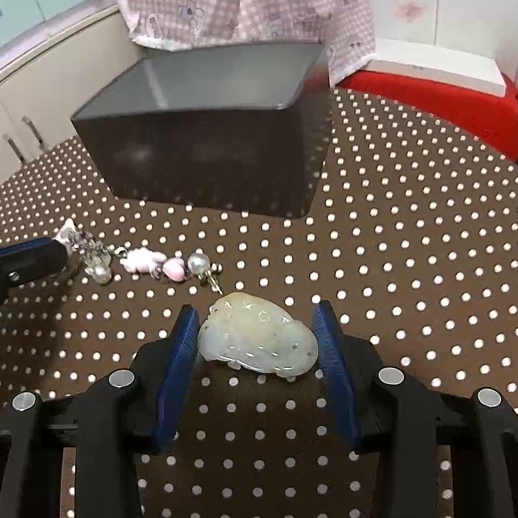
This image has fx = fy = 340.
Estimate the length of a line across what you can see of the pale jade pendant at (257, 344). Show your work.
Physical span ≈ 2.6 cm
Opposite edges: (250, 370), (271, 302)
Apparent span = √((271 − 250)² + (370 − 302)²) = 71 px
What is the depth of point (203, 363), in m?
0.139
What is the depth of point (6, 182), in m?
0.296
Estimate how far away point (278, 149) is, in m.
0.150
